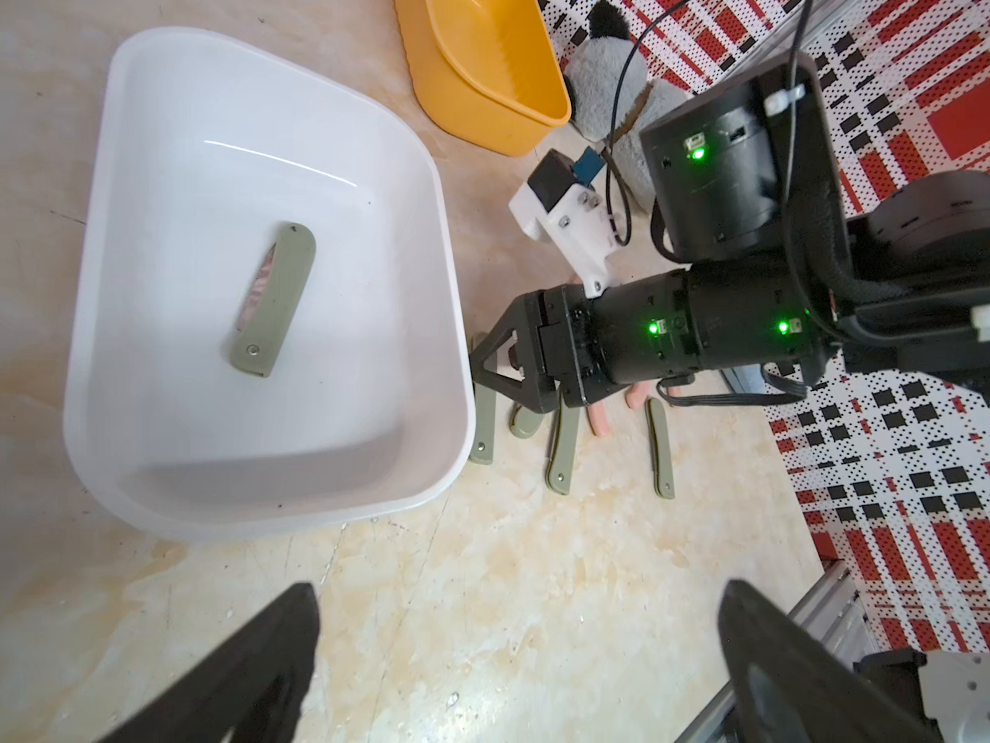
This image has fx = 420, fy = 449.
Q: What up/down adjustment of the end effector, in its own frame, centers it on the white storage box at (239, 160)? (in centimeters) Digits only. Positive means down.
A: -7.8
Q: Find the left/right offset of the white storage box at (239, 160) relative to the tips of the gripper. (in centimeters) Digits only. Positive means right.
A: -17.9
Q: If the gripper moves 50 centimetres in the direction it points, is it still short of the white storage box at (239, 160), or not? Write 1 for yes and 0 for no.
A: 0
